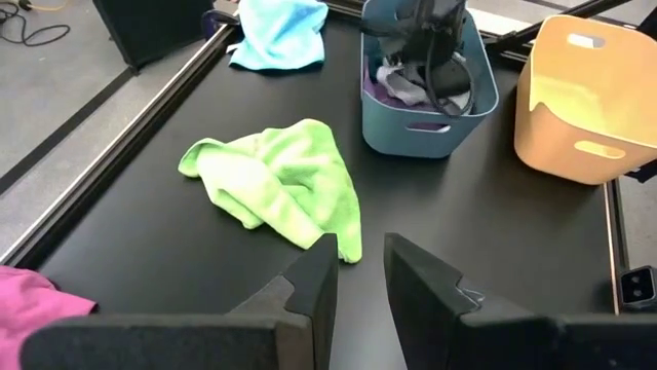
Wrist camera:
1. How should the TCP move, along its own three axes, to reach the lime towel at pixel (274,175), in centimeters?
Shift 9.0 cm left, 8.4 cm down and 33.9 cm forward.
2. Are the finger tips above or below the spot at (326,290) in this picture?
The finger tips appear above the spot at (326,290) in the picture.
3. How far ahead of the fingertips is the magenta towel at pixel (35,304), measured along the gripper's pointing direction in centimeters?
19.6 cm more.
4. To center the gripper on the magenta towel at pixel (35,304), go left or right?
Left.
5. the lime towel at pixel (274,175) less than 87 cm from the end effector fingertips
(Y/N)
Y
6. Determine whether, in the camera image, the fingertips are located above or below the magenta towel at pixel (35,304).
The fingertips appear above the magenta towel at pixel (35,304) in the camera image.
